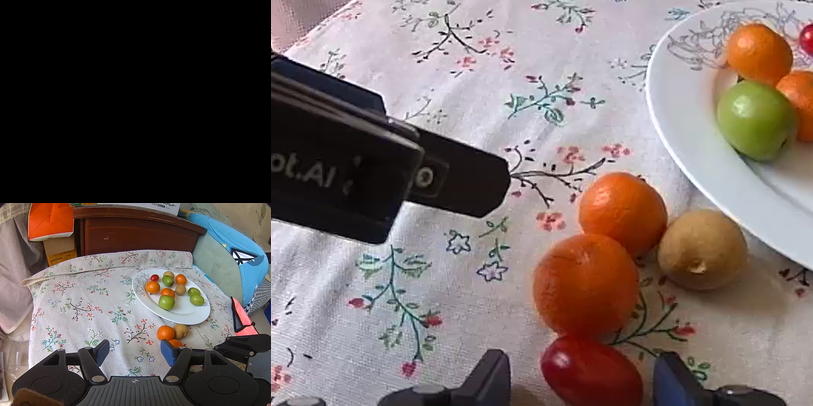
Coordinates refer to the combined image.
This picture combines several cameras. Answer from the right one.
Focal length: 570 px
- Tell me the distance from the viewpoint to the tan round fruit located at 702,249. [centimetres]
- 17.5 cm
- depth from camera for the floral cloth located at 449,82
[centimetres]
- 27.2 cm
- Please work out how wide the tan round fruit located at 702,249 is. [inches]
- 1.1 in
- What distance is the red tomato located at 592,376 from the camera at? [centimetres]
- 15.3 cm
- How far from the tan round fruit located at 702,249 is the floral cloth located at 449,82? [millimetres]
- 162 mm
